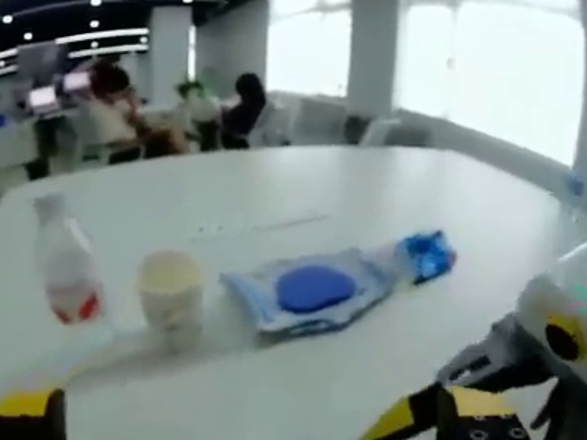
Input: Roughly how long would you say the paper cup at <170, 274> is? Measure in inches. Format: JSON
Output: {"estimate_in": 3.9}
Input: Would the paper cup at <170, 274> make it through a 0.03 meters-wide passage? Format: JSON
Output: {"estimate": false}
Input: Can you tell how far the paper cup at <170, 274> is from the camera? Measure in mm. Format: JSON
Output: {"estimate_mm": 303}
